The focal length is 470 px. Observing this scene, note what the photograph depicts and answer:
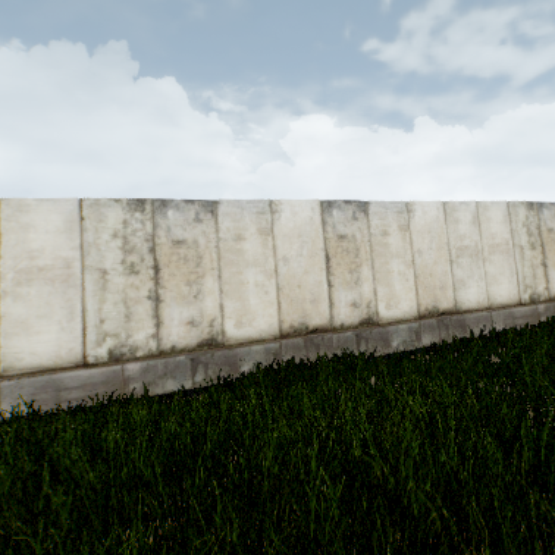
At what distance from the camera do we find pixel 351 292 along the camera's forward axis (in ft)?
35.4

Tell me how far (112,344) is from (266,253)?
3388mm

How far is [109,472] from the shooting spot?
516cm

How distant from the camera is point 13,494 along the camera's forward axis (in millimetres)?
4773

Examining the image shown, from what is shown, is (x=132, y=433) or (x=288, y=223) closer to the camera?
(x=132, y=433)

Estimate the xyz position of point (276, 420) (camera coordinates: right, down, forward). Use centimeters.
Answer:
(2, 183, 637)

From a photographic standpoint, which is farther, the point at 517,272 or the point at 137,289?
the point at 517,272

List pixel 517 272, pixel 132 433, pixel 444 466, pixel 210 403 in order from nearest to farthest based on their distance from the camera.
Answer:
pixel 444 466
pixel 132 433
pixel 210 403
pixel 517 272

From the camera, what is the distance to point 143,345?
906cm

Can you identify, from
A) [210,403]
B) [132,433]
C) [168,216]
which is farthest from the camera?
[168,216]

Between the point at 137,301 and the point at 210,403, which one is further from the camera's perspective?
the point at 137,301

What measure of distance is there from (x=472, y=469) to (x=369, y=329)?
6751mm

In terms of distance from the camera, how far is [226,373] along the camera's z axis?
31.5 ft

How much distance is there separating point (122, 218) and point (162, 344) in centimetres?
247

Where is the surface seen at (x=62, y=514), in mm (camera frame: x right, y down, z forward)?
(-1689, 1861, 4158)

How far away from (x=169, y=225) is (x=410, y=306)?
5994 millimetres

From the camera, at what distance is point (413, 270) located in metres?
11.5

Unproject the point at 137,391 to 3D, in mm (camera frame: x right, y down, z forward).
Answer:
(-2469, 1992, 8973)

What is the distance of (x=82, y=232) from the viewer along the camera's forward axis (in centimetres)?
872

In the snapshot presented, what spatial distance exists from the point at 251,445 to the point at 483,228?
32.2 feet

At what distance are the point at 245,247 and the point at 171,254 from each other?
1516 mm

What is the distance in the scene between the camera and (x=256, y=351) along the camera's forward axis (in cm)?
983

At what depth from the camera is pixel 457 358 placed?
9365 millimetres
